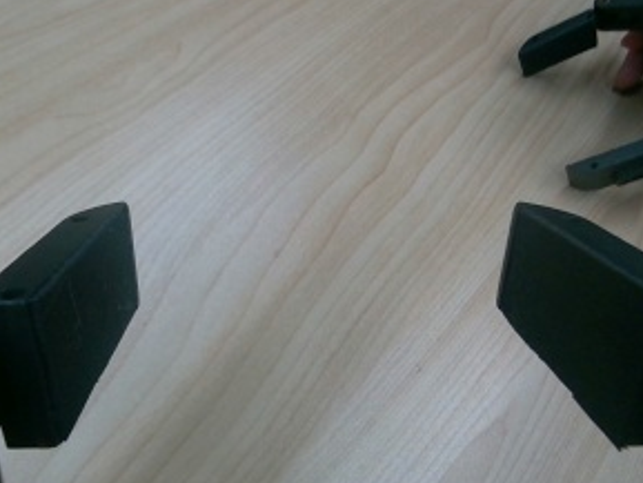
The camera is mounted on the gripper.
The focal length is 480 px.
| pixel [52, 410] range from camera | 3 inches |
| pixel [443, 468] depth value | 7 inches |
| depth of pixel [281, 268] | 8 inches |
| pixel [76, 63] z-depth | 9 inches |
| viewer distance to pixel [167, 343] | 7 inches |
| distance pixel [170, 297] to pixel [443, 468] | 5 inches |
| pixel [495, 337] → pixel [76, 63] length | 9 inches |
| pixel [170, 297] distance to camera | 8 inches |
